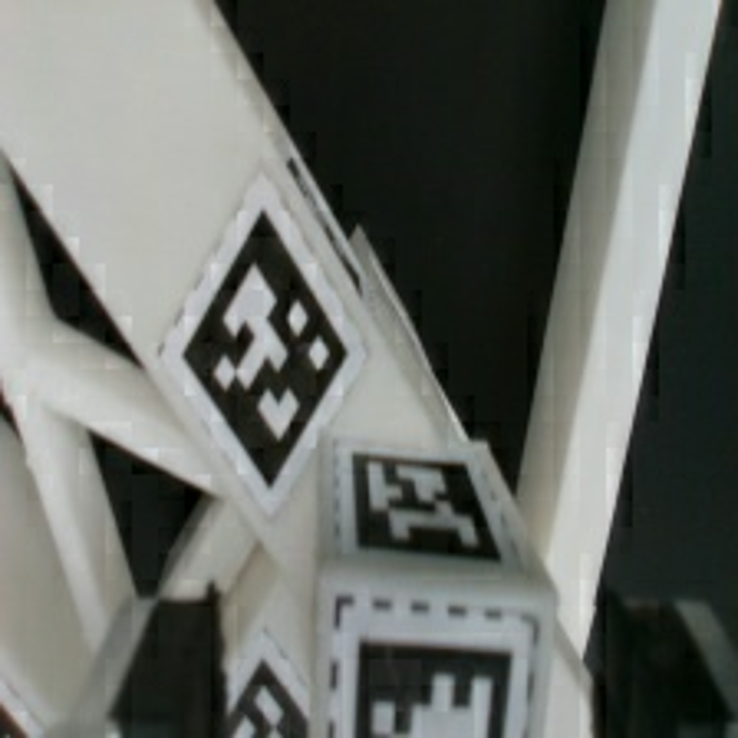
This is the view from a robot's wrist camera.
the surface at x=225, y=551 farther than the surface at x=522, y=693 by - 32 millimeters
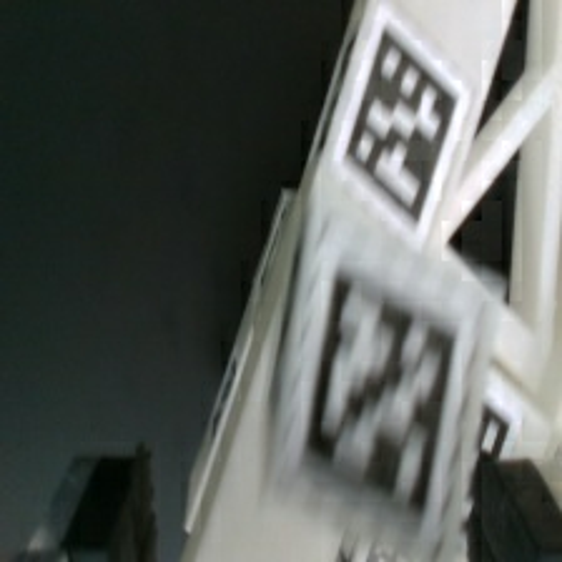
the surface at x=74, y=425 farther than the surface at x=129, y=79 by - 31 millimeters
